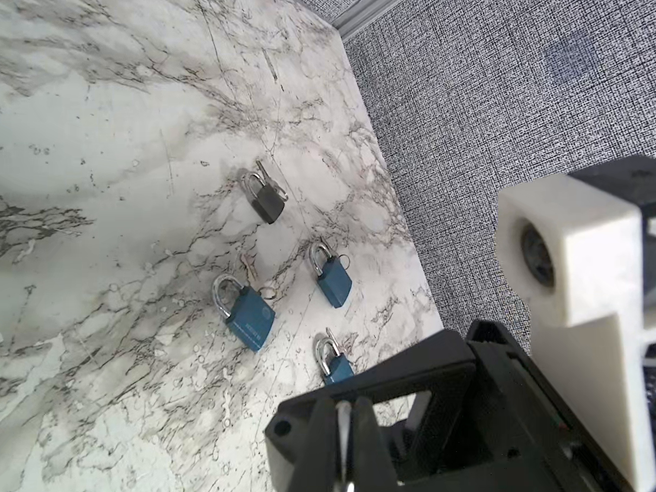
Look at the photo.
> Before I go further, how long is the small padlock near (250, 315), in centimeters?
6.1 centimeters
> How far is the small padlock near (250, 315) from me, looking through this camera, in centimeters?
29.7 centimeters
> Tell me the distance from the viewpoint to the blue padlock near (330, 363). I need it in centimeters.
37.8 centimeters
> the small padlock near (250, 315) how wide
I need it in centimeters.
3.4 centimeters
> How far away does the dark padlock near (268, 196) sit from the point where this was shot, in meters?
0.372 meters
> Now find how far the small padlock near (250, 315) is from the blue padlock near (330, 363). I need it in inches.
4.8 inches
